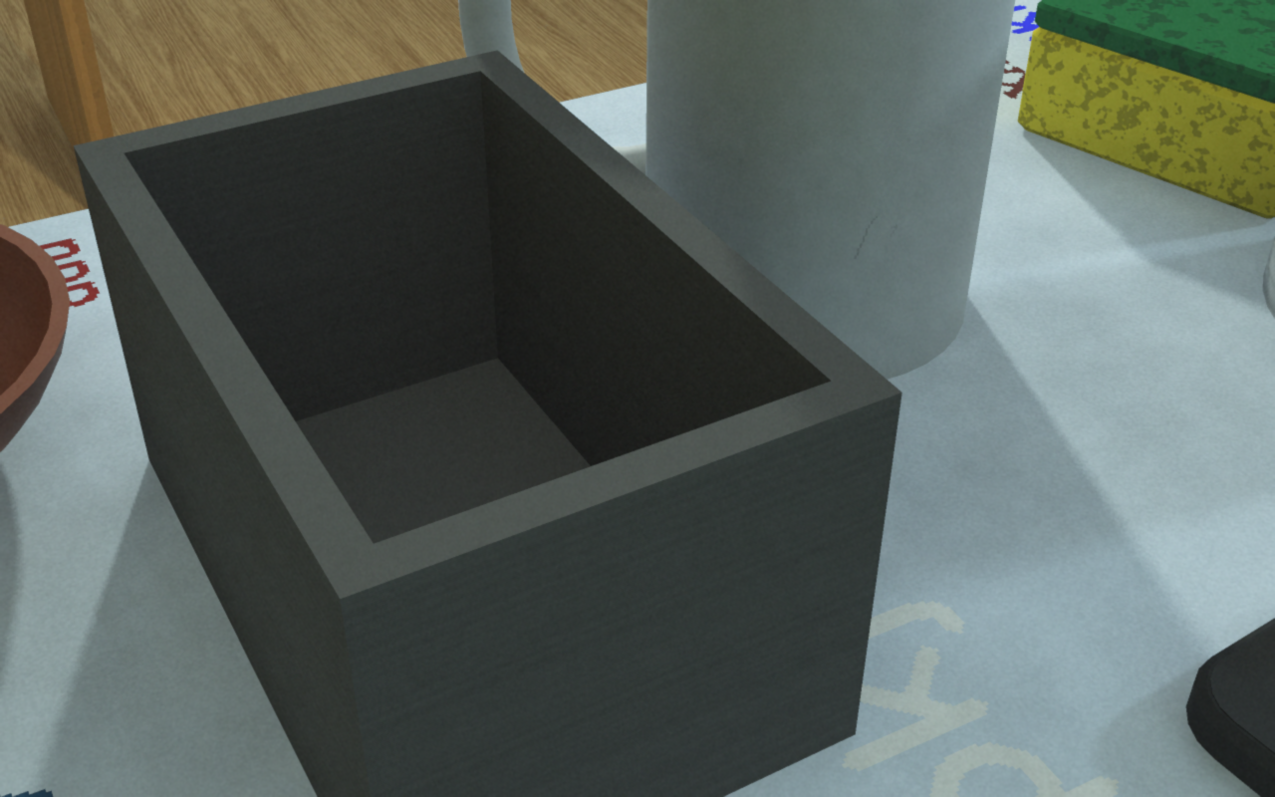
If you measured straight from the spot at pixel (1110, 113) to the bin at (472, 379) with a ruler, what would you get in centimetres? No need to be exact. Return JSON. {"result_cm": 17}
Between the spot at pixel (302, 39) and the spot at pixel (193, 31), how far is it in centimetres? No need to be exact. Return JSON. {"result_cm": 20}
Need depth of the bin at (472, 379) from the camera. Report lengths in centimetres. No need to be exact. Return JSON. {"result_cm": 29}
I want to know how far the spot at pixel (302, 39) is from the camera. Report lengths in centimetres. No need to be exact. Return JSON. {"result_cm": 266}
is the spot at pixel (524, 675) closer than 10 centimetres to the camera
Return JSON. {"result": false}
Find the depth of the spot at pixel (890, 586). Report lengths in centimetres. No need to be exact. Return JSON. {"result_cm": 25}
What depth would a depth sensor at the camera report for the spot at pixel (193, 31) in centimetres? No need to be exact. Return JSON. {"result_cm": 268}
